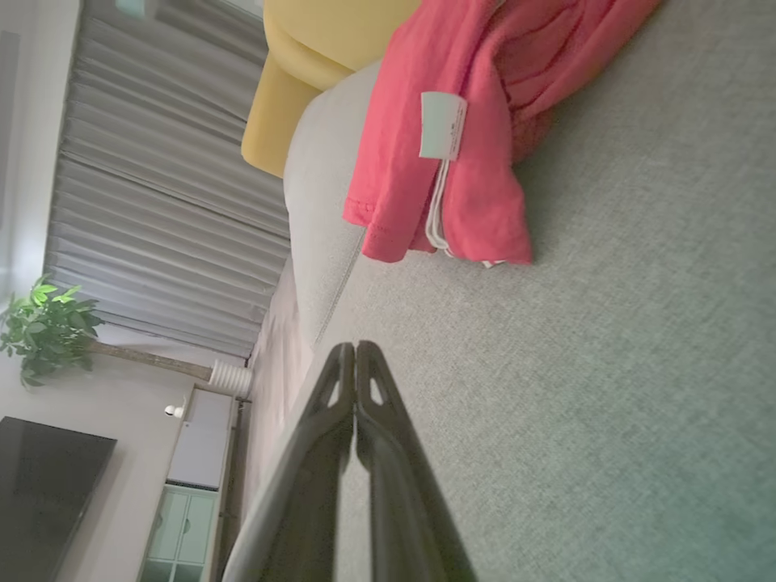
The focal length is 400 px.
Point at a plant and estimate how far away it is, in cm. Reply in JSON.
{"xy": [48, 328], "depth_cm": 289.5}
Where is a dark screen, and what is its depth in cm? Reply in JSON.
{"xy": [7, 501], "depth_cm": 212.2}
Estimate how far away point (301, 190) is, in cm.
123.3
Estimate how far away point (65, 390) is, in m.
3.04
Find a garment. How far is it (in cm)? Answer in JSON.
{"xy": [472, 122], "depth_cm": 16.9}
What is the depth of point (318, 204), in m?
0.83
